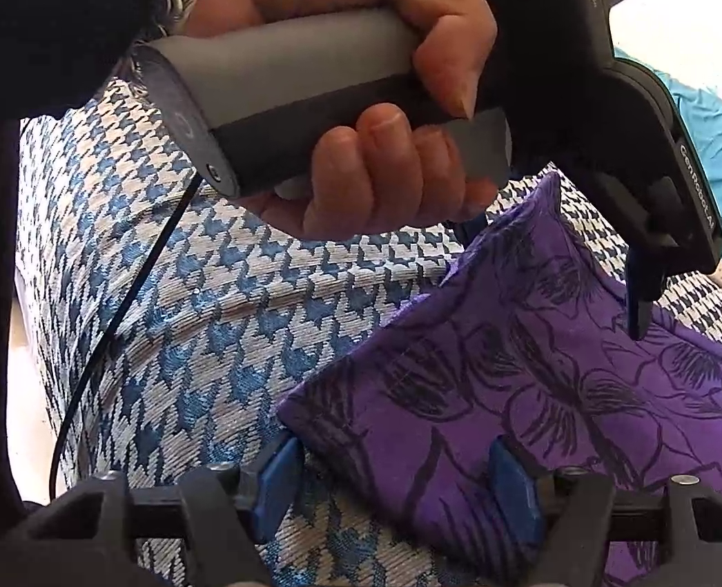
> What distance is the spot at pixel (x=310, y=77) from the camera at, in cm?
11.6 centimeters or so.
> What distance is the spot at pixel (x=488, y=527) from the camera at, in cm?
13.9 centimeters or so.
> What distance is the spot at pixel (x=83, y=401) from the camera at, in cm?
19.4 centimeters or so.
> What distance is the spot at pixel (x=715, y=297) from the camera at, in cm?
38.1 centimeters or so.
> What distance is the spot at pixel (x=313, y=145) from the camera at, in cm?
12.4 centimeters or so.
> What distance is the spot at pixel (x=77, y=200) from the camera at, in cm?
24.7 centimeters or so.
